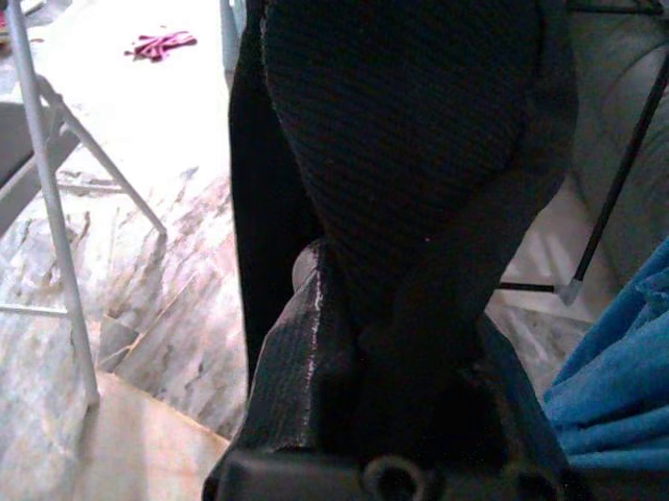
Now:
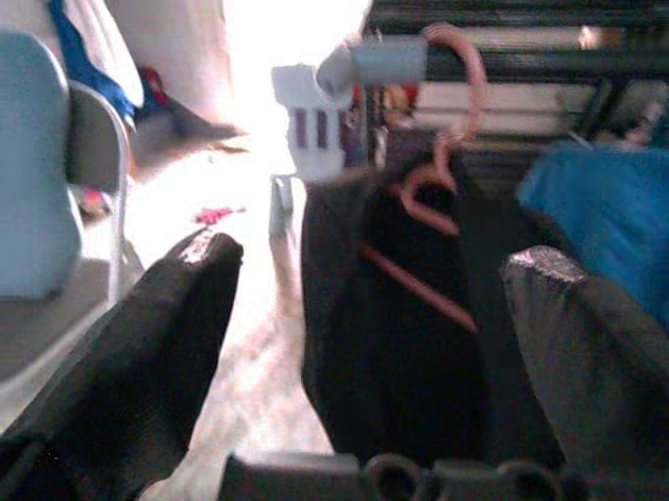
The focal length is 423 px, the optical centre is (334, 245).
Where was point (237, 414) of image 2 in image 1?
[207, 267]
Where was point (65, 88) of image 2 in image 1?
out of view
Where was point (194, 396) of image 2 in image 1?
on the gripper
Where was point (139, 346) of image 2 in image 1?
on the gripper
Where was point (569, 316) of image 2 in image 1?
on the gripper
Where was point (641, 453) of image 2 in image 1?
on the gripper
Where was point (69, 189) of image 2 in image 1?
out of view
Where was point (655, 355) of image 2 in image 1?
on the gripper
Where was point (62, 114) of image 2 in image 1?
out of view
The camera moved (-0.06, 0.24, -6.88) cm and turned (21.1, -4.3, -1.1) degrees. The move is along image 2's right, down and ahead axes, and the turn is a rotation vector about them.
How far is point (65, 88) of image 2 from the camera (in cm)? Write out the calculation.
In image 1: out of view, so can't triangulate
Depth by eye ~ 69.9 cm
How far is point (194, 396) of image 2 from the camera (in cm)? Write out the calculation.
In image 1: it moves with the camera, so can't triangulate
Depth by eye ~ 7.5 cm
